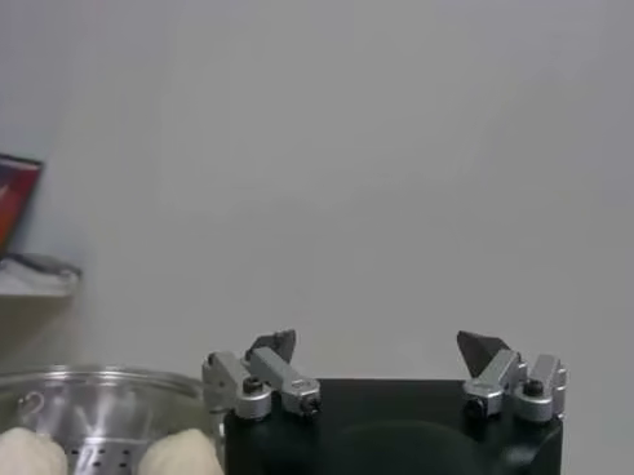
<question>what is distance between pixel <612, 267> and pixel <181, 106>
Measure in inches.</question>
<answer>~30.1 in</answer>
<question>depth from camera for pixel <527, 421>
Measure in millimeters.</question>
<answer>I'd estimate 138 mm.</answer>
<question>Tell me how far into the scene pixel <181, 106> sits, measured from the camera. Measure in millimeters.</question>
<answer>I'd say 837 mm.</answer>
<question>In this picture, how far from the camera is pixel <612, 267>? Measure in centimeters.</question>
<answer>Depth: 43.6 cm.</answer>
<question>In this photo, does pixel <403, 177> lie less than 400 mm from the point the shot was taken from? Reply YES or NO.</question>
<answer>NO</answer>
